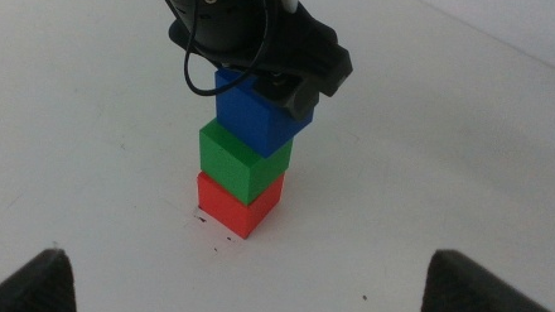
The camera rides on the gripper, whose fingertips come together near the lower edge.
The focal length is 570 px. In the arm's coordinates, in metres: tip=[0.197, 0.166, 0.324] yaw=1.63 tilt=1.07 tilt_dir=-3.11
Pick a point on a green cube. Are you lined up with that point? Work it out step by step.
Green cube: pixel (244, 172)
Where the gripper would land if it went straight down: below the image
Offset right in the image ≈ 0.021 m
Offset up in the image ≈ 0.191 m
Image right, in the arm's axes = (cos(yaw), sin(yaw)) = (cos(1.63), sin(1.63)) = (-0.059, 0.998)
Image up, in the arm's axes = (-sin(yaw), cos(yaw)) = (-0.998, -0.059)
Move = offset right * image right + offset up * image up = 0.021 * (-0.059, 0.998) + 0.191 * (-0.998, -0.059) = (-0.192, 0.010) m
Goal = tip + move = (0.197, 0.166) + (-0.192, 0.010) = (0.005, 0.176) m
Length of the move = sqrt((-0.192)^2 + 0.010^2) = 0.192 m
Lined up (within 0.02 m)? 0.192 >= 0.02, so no
